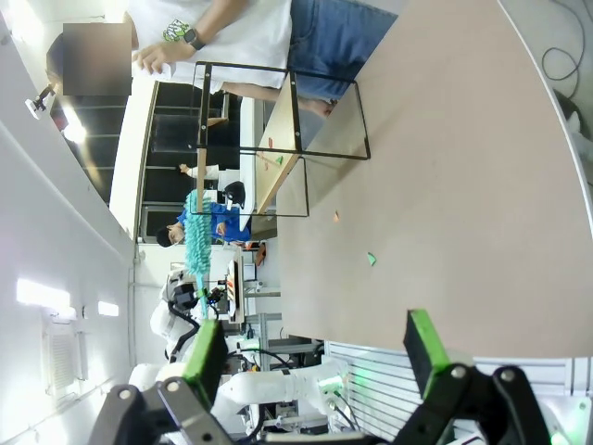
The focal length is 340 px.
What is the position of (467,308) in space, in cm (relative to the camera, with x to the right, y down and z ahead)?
(23.0, 10.7, 40.1)

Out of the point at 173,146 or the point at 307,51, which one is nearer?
the point at 307,51

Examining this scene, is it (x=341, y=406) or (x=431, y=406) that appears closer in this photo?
(x=431, y=406)

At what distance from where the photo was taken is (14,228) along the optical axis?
1.754m

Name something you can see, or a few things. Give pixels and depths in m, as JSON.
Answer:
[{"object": "shelf", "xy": [279, 121], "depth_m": 0.730}]

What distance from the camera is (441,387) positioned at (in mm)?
85

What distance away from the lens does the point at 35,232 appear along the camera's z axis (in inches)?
82.16

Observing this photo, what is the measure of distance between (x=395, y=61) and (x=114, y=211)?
5.195 metres

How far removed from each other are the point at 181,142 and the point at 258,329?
3.692 metres

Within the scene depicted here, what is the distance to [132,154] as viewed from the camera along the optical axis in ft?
15.768

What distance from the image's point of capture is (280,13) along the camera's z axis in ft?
2.367

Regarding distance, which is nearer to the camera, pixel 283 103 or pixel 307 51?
pixel 283 103

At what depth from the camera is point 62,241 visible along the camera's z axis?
262.1 centimetres

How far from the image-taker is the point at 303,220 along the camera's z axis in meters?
1.079

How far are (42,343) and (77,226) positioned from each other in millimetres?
1388

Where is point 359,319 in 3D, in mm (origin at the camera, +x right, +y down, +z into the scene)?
(136, 196, 696)

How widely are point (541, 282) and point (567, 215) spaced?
0.078 metres

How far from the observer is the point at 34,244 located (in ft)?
6.809
